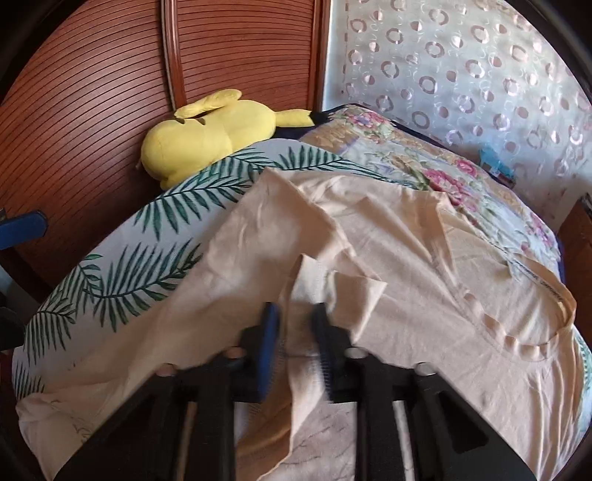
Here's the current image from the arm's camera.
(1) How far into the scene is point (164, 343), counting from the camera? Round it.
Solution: ~0.10 metres
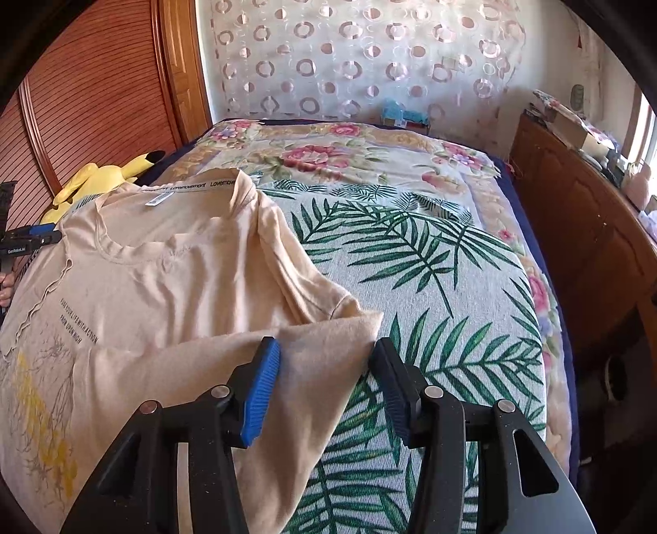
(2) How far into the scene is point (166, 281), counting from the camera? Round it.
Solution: ~0.16 metres
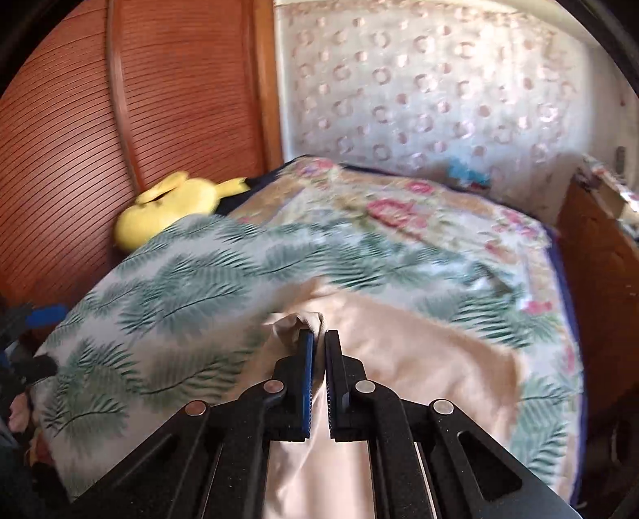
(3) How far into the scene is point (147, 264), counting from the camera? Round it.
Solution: ~0.35 metres
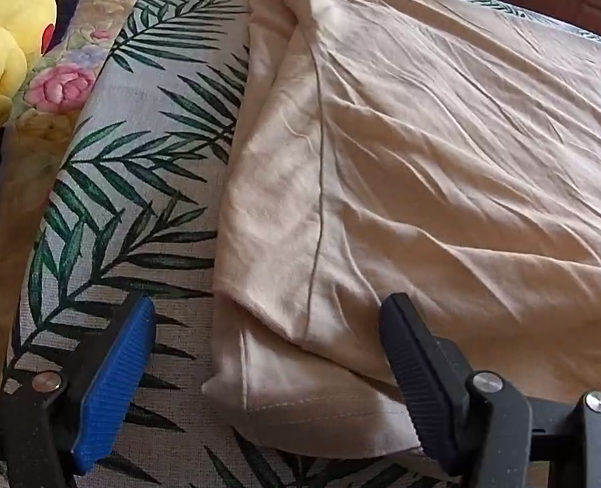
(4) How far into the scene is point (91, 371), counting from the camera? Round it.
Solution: ~0.08 metres
